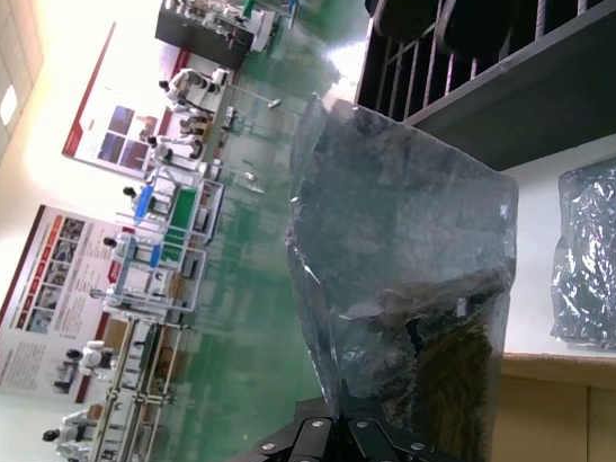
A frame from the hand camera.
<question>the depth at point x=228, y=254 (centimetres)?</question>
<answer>541.4 centimetres from the camera.</answer>
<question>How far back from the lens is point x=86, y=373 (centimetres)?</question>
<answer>Depth: 601.9 centimetres.</answer>
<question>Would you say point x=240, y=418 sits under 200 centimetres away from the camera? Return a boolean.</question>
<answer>false</answer>
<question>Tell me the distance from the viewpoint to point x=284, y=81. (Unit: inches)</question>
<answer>Approximately 199.3 inches.</answer>
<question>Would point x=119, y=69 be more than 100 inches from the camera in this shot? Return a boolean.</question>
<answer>true</answer>
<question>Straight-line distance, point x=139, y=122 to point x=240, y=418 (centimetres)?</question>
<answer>About 507.6 centimetres apart.</answer>
